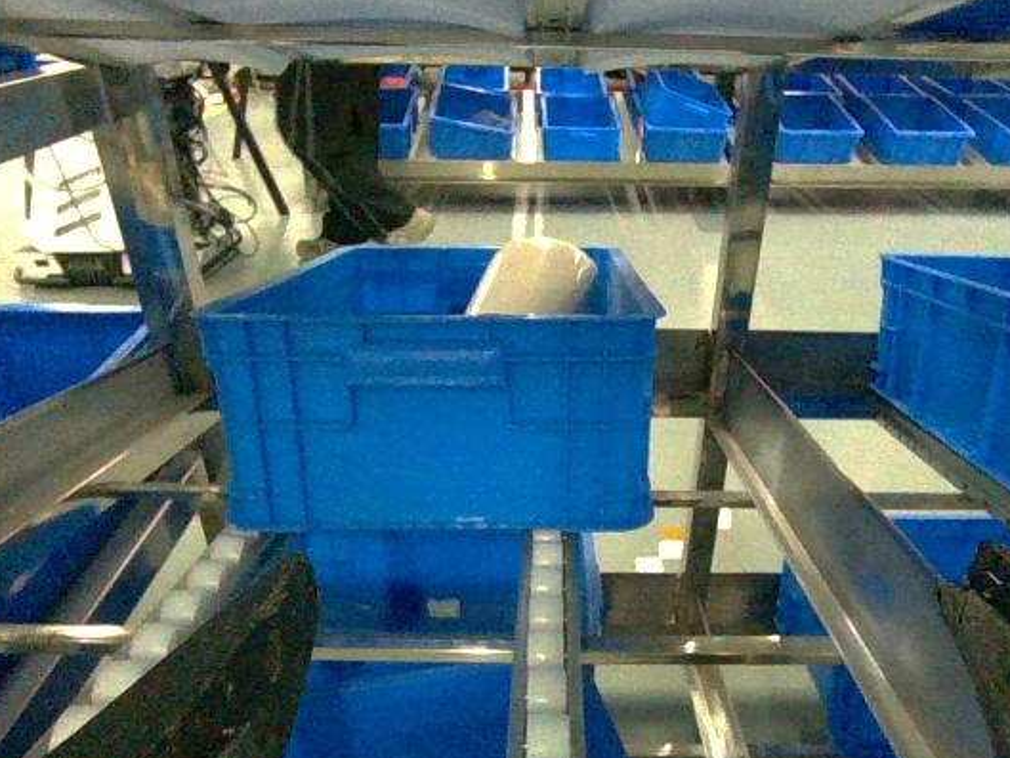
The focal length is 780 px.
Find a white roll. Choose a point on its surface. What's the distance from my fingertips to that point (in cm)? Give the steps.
Where the fingertips would meet: pixel (641, 584), depth ~ 10.0 cm
White roll: pixel (533, 277), depth ~ 81.0 cm
Forward = object depth - fingertip depth = 81.0 - 10.0 = 71.0 cm
Right of the fingertips ~ -5.1 cm
Down from the fingertips ~ -16.1 cm
Total distance = sqrt(forward**2 + right**2 + down**2) = sqrt(71.0**2 + (-5.1)**2 + (-16.1)**2) = 73.0 cm
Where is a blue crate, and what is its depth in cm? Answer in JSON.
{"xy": [422, 392], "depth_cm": 53.0}
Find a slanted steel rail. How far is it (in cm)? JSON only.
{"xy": [846, 562], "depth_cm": 53.0}
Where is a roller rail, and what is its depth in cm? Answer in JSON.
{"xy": [548, 695], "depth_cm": 43.2}
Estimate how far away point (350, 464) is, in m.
0.549
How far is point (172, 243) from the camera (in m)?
0.868
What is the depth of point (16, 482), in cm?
60.9
